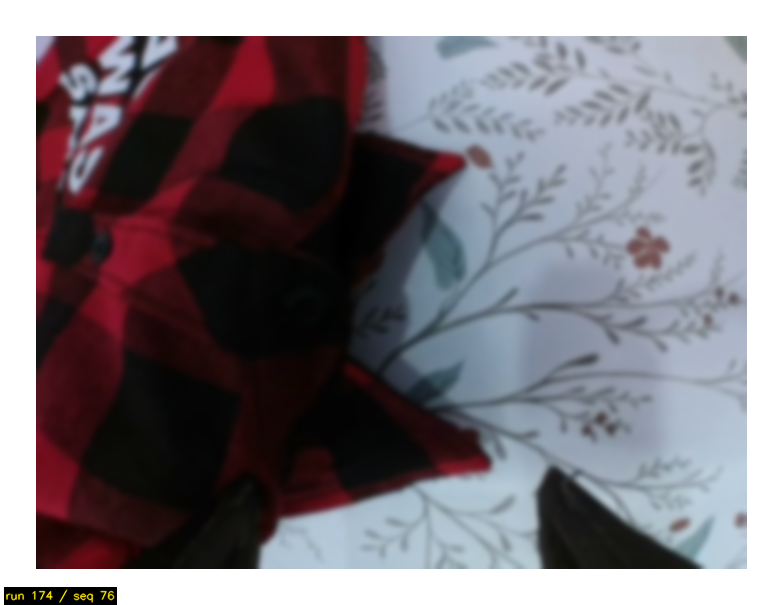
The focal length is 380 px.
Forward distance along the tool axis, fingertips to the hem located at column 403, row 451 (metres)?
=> 0.021
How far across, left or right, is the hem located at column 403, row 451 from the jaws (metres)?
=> right: 0.002
